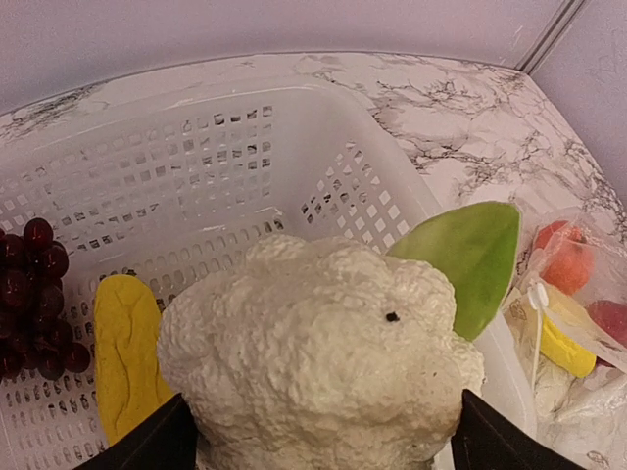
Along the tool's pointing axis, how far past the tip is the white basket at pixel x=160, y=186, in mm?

133

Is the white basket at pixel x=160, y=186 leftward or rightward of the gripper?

left

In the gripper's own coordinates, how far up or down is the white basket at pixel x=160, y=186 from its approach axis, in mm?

up: 37

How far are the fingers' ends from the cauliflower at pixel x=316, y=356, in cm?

3.8

